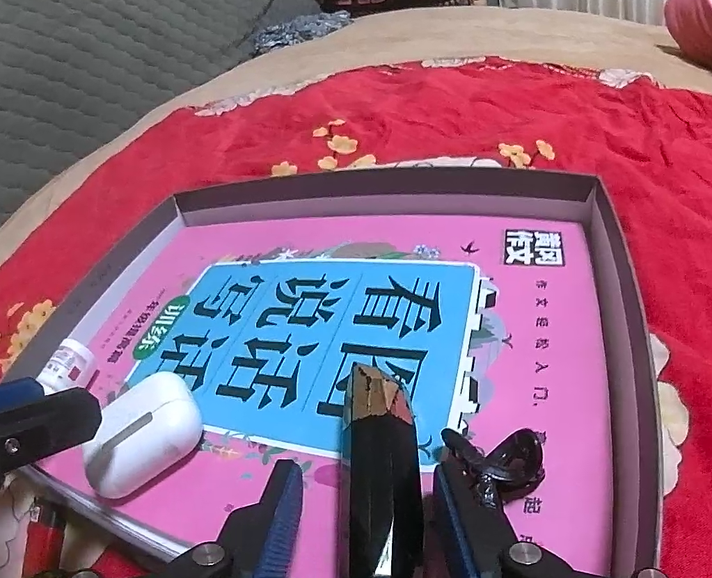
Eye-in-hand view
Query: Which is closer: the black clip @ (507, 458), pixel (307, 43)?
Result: black clip @ (507, 458)
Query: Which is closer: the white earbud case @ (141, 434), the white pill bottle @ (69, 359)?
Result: white earbud case
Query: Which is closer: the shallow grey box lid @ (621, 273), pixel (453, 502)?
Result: pixel (453, 502)
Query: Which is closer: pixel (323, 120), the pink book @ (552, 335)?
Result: pink book @ (552, 335)
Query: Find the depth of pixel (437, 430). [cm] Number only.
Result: 14.4
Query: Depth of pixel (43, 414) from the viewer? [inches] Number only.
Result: 4.1
